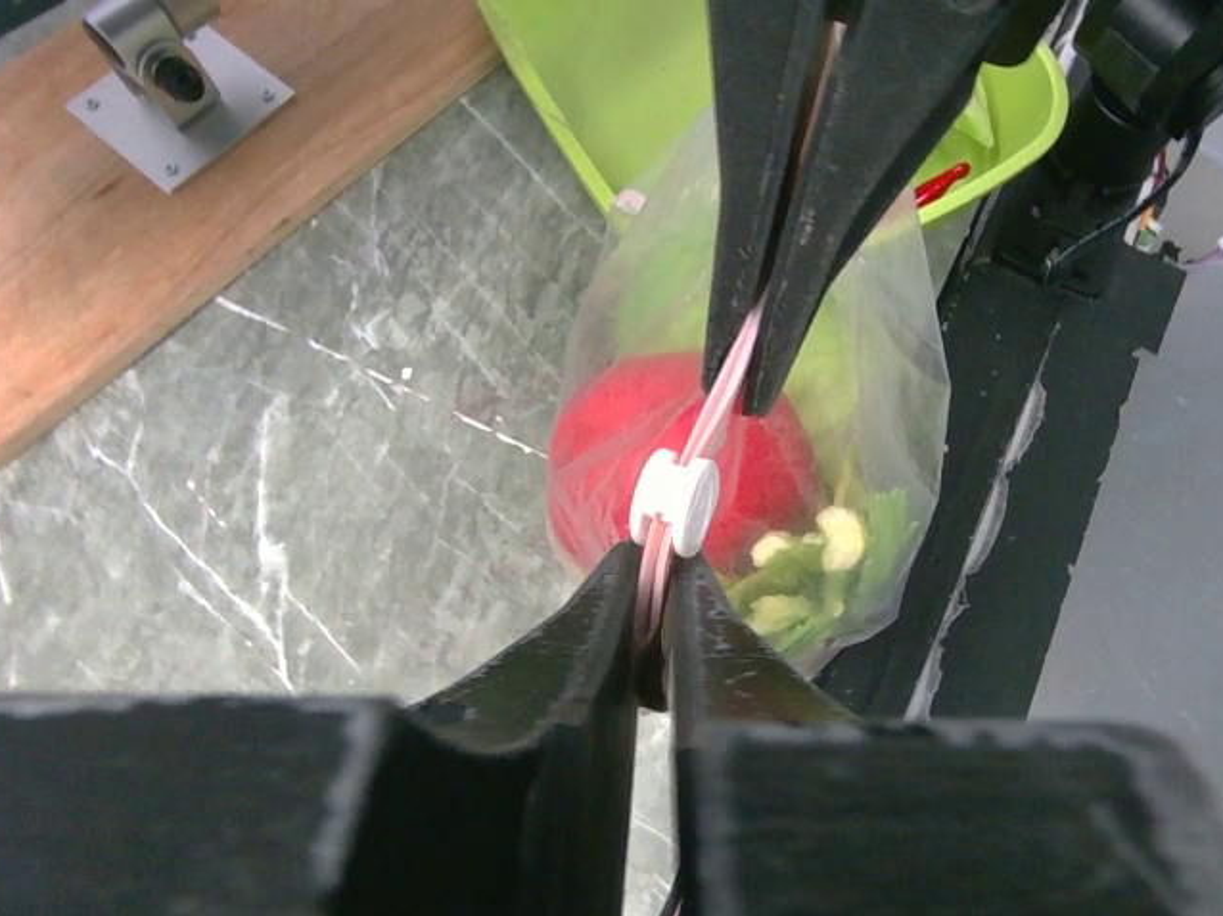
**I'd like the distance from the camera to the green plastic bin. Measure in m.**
0.535

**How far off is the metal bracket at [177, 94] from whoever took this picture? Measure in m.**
0.471

